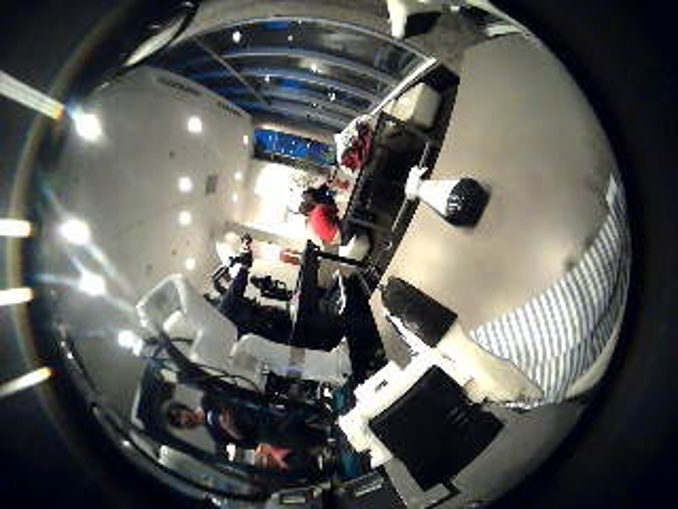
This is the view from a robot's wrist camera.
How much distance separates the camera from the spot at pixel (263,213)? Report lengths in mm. about 5945 millimetres
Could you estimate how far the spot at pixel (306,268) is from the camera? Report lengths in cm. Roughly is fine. about 102 centimetres
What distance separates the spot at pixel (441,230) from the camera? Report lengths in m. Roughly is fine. about 0.30 metres
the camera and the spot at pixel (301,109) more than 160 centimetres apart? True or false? true
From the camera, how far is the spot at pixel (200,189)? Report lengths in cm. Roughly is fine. about 326 centimetres
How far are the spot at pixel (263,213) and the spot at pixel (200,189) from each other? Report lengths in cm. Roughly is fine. about 279 centimetres
